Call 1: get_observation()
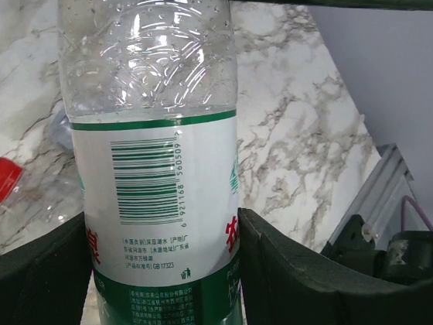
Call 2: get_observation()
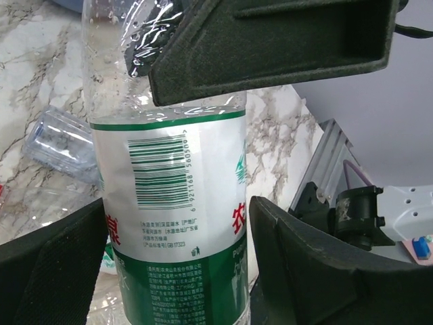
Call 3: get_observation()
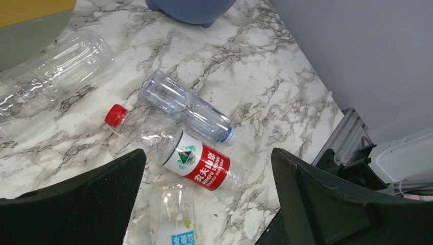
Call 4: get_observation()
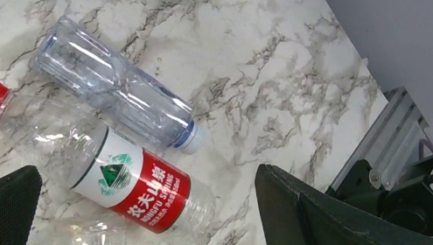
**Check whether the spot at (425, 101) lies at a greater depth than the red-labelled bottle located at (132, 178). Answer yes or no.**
Yes.

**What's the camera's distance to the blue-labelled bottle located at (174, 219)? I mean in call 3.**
Approx. 28.4 centimeters.

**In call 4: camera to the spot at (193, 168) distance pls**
Approx. 42.3 centimeters.

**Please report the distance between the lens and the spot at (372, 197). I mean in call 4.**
Approx. 51.3 centimeters.

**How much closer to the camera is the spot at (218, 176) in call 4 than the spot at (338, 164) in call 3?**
13.6 centimeters.

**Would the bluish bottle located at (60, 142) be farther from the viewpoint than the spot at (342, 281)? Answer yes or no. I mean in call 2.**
Yes.

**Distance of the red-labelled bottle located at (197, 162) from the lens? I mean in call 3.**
Approx. 32.5 centimeters.

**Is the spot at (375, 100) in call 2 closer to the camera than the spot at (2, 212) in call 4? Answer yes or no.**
No.

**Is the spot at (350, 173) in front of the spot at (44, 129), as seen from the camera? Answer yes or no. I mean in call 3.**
No.

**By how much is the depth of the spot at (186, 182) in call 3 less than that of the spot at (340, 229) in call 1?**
23.2 centimeters.

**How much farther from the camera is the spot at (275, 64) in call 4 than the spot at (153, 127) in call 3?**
18.4 centimeters.

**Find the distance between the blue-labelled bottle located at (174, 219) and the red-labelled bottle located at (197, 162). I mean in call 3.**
Approx. 8.3 centimeters.

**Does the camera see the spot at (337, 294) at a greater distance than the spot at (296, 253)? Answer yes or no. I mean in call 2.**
No.

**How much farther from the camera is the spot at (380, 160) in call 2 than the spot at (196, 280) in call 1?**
62.5 centimeters.

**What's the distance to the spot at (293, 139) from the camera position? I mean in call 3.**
Approx. 53.2 centimeters.

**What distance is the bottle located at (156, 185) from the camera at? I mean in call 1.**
Approx. 10.1 centimeters.

